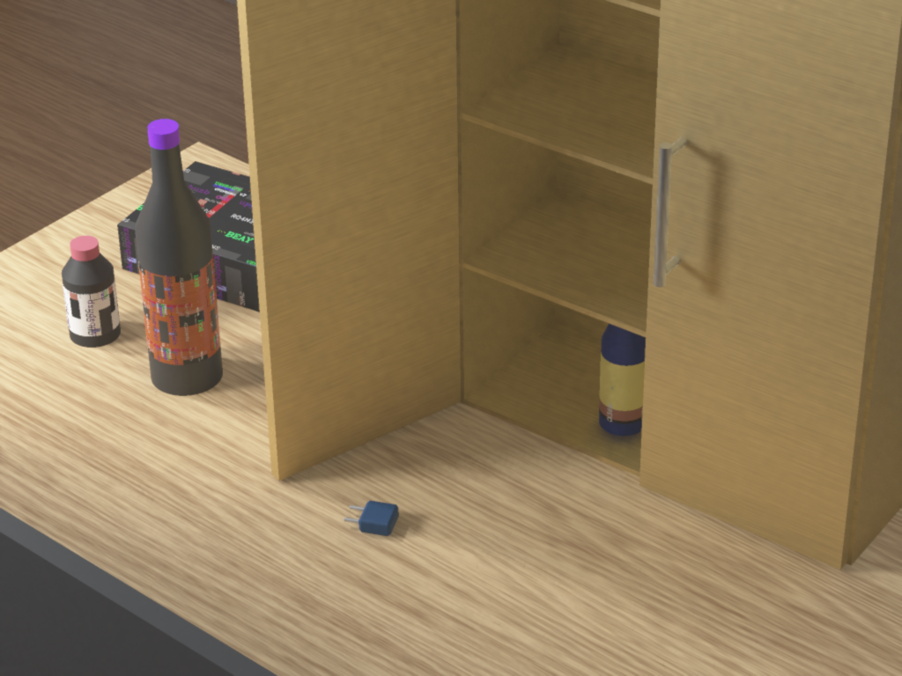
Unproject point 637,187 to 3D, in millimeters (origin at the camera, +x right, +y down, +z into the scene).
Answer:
(188, -152, 2353)

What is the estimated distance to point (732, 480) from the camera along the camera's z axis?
2.213m

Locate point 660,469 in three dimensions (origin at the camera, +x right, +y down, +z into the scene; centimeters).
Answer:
(20.3, 12.8, 226.4)

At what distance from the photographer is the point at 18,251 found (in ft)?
8.720

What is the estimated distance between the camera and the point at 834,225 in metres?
1.993

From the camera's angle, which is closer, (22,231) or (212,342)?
(212,342)

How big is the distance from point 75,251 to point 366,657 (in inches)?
23.79

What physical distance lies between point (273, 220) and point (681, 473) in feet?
1.531

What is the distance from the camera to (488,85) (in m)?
2.236

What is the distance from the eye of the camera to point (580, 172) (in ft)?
7.838

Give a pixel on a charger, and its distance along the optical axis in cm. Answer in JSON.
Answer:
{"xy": [376, 518], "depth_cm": 223.7}

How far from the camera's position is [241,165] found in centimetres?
280.6

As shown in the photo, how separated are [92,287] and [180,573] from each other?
397 millimetres

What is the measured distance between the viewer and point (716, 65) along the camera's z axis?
1.985 metres

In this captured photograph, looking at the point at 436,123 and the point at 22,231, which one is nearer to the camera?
the point at 436,123

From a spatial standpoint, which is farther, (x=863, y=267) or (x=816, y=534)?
(x=816, y=534)

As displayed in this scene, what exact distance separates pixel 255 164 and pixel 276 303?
15.5 centimetres

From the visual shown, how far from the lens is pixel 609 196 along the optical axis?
238.2 centimetres
